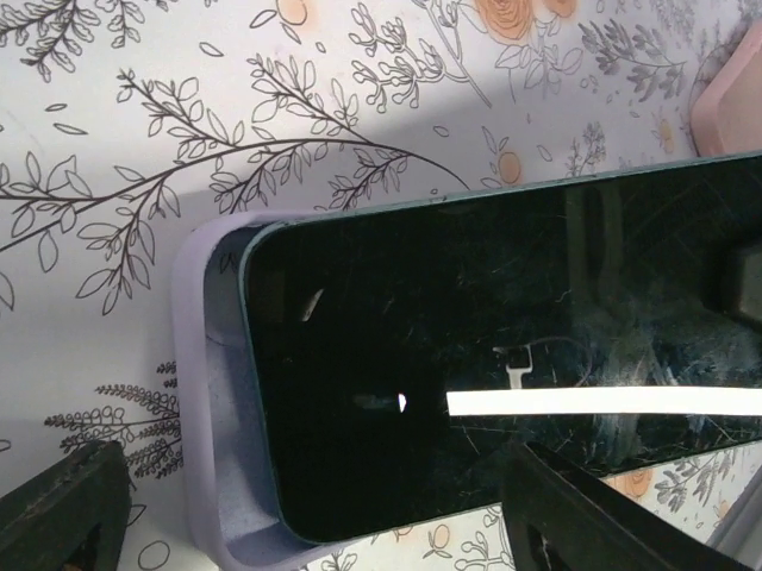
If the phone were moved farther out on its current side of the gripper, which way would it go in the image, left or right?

right

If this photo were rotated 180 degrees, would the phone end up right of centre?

no

